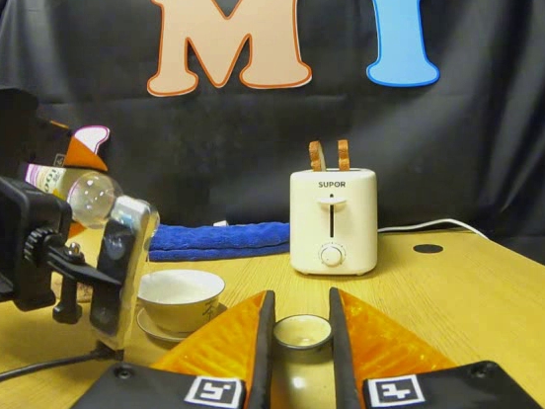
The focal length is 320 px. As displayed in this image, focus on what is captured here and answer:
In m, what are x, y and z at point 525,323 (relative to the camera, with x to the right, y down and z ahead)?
(0.237, 0.147, 0.217)

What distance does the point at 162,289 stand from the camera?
0.282m

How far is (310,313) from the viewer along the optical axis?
34.0cm

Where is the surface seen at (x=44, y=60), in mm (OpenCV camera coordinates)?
(-773, -480, 740)

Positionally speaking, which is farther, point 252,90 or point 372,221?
point 252,90

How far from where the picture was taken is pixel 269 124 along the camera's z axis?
2.274 ft

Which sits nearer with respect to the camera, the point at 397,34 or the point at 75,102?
the point at 397,34

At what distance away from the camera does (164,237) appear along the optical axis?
1.841 feet

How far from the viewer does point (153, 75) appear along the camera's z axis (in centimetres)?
69.3

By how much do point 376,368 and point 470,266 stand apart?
0.427 meters

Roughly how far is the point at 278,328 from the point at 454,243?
21.25 inches

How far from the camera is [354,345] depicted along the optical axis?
100mm

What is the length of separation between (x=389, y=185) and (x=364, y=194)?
26.4 centimetres

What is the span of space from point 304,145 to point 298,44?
0.874ft

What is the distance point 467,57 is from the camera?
535 mm

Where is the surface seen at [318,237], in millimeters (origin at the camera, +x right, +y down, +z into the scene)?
(64, 54, 446)

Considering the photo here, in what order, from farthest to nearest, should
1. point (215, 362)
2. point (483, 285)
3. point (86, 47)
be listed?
point (86, 47), point (483, 285), point (215, 362)

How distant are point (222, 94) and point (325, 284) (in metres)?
0.520

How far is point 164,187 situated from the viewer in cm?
78.4

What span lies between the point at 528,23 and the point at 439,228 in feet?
2.035

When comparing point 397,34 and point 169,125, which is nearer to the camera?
point 397,34

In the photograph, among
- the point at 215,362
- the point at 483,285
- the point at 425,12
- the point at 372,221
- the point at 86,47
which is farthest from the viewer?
the point at 86,47

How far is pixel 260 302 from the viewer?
5.67 inches
